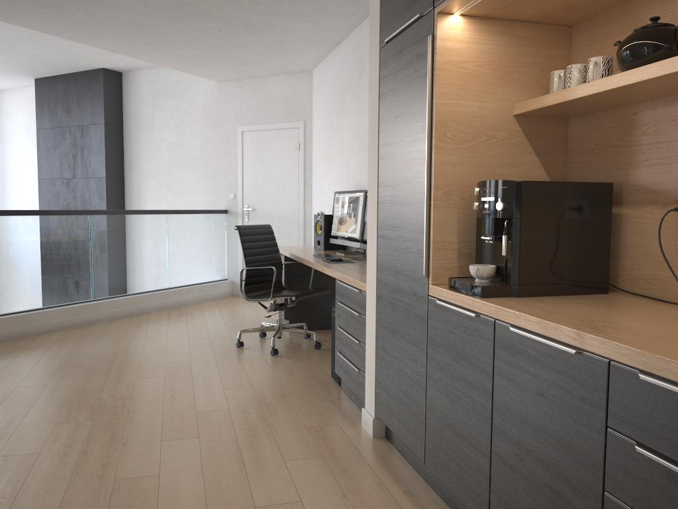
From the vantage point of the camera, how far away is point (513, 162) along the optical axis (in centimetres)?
233

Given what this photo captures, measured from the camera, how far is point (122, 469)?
2561 mm

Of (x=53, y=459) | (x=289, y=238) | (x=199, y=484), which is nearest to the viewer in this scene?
(x=199, y=484)

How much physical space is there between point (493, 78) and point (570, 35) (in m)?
0.39

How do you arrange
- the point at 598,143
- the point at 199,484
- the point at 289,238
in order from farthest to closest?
the point at 289,238, the point at 199,484, the point at 598,143

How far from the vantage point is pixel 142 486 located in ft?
7.91

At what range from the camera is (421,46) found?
2.33 meters

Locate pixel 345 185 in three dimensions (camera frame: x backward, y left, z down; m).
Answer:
(-5.49, -0.07, -0.64)

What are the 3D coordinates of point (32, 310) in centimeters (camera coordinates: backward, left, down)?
(-525, 274, 50)

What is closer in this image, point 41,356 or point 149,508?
point 149,508

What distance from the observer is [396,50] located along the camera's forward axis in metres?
2.58

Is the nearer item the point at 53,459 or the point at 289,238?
the point at 53,459

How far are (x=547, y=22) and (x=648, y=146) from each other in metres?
0.67

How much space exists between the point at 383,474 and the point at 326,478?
249mm

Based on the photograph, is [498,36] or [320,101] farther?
[320,101]

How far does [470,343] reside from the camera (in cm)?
198

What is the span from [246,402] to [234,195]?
4.34 metres

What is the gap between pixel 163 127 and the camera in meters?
7.92

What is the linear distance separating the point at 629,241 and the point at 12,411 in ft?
10.6

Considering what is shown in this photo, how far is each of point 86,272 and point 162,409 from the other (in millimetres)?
2894

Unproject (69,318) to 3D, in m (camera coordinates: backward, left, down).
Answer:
(-5.47, 2.51, 0.60)

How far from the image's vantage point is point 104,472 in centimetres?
253

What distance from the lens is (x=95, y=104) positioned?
808 cm
